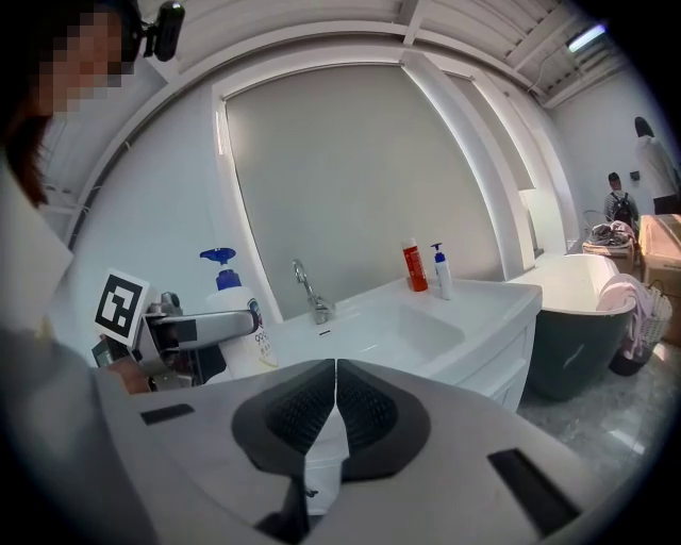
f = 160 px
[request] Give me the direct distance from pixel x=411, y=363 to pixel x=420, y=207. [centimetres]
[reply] Around 80.6 centimetres.
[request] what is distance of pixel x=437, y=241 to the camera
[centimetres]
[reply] Around 82.2 centimetres.
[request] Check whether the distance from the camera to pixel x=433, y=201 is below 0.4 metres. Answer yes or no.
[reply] No.
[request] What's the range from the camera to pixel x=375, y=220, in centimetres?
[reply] Around 79.5 centimetres.
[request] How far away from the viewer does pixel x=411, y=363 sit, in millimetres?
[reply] Around 333 millimetres.
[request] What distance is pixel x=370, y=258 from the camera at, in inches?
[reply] Around 31.5 inches.
